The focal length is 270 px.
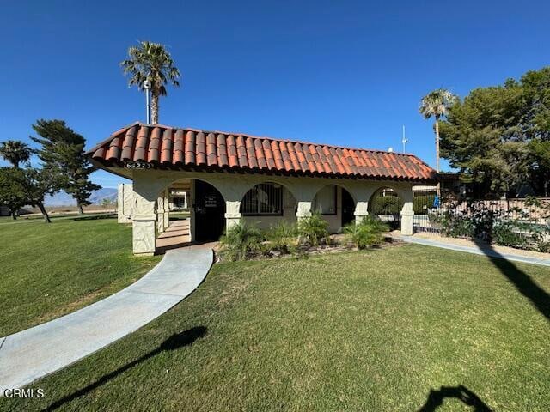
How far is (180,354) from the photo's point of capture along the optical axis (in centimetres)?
316

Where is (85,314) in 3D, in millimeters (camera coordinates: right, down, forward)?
(-2962, 1699, 4223)

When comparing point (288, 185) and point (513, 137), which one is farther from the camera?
point (513, 137)

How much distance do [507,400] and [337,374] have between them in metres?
1.52

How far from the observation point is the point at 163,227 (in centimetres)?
1510

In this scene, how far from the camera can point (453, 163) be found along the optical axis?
29188 mm

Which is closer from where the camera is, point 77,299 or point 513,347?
point 513,347

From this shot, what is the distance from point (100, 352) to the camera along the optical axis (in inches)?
126

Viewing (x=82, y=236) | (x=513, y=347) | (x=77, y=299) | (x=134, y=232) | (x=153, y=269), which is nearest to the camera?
(x=513, y=347)

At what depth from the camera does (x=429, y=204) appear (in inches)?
1049

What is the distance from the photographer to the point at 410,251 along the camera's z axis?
29.9 feet

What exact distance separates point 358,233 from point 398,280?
3657mm

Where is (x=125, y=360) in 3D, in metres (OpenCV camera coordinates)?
(-1.68, 1.73, 3.04)

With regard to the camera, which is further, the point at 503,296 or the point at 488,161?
the point at 488,161

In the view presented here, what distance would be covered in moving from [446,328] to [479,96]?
30703 mm

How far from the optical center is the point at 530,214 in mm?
9062

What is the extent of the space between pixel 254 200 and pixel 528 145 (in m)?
27.7

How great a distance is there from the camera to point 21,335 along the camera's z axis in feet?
11.7

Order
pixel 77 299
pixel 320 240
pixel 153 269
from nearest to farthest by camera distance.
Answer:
pixel 77 299, pixel 153 269, pixel 320 240

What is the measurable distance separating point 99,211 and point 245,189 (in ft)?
170

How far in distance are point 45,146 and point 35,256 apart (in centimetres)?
4033

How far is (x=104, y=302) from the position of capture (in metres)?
4.72

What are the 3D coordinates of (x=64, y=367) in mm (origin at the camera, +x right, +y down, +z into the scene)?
(-2254, 1731, 2887)
